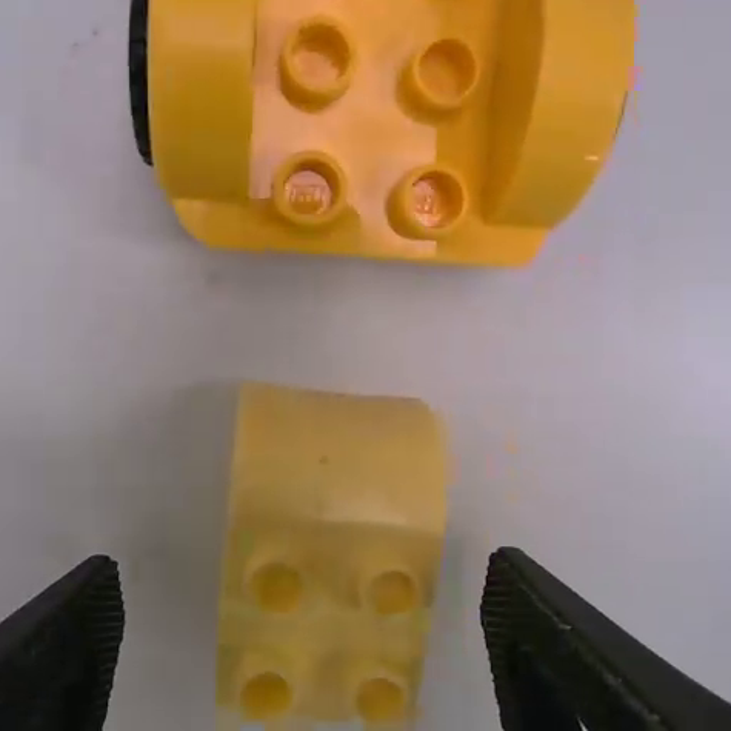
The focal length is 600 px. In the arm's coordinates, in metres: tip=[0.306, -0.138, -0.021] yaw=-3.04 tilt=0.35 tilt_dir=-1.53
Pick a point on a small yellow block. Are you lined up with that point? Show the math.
Small yellow block: pixel (328, 516)
Where the gripper would land: (305, 585)
Offset right in the picture: about 0.003 m
Offset up in the picture: about 0.016 m
Picture right, in the arm's axes = (cos(yaw), sin(yaw)) = (cos(-3.04), sin(-3.04)) = (-0.995, -0.101)
Picture up, in the arm's axes = (-sin(yaw), cos(yaw)) = (0.101, -0.995)
Move = offset right * picture right + offset up * picture up = 0.003 * (-0.995, -0.101) + 0.016 * (0.101, -0.995) = (-0.001, -0.016) m
Target = tip + move = (0.306, -0.138) + (-0.001, -0.016) = (0.305, -0.154) m
Distance to move = sqrt((-0.001)^2 + (-0.016)^2) = 0.016 m
Lined up (within 0.02 m)? 0.016 < 0.02, so yes
